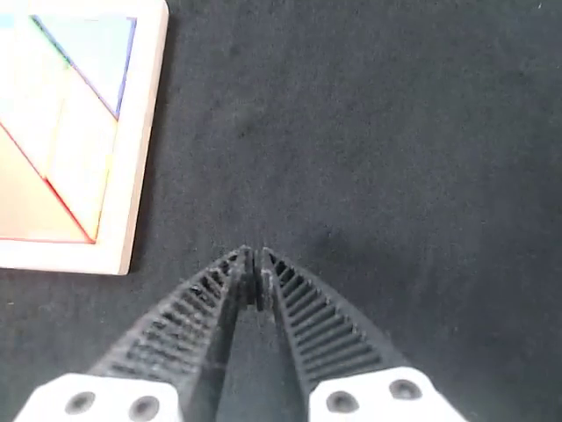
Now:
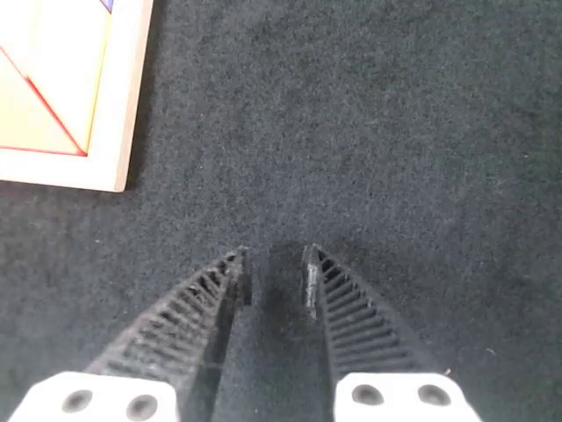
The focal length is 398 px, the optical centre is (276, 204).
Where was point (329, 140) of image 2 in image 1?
[308, 217]
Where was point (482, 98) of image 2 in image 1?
[438, 174]
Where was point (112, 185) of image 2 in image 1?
[117, 269]
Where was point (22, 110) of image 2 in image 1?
[37, 205]
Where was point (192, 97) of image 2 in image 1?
[187, 184]
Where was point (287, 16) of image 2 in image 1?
[267, 114]
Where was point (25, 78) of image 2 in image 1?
[44, 179]
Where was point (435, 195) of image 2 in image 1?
[406, 261]
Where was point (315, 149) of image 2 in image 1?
[296, 226]
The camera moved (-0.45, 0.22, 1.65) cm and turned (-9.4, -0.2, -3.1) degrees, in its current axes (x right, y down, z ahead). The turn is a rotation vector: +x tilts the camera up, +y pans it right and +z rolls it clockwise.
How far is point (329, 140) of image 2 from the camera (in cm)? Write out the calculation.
Match in image 1: (308, 217)
Lens distortion: small
Without the rotation = (308, 217) rotated by (9.4, 0.2, 3.1) degrees = (311, 153)
Shift in x = 311 - 329 = -18 px
Pixels from centre = 311 - 276 = 35 px
Depth = (focal length * move right - pixels from centre * move ahead) / shift = (398 * (-0.45) - 35 * 1.65) / (-18) = (-179.1 - 57.75) / (-18) = -236.85 / (-18) = 13.2 cm
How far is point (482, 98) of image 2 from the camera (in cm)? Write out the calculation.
Match in image 1: (438, 174)
Lens distortion: small
Without the rotation = (438, 174) rotated by (9.4, 0.2, 3.1) degrees = (447, 116)
Shift in x = 447 - 482 = -35 px
Pixels from centre = 447 - 276 = 171 px
Depth = (focal length * move right - pixels from centre * move ahead) / shift = (398 * (-0.45) - 171 * 1.65) / (-35) = (-179.1 - 282.15) / (-35) = -461.25 / (-35) = 13.2 cm
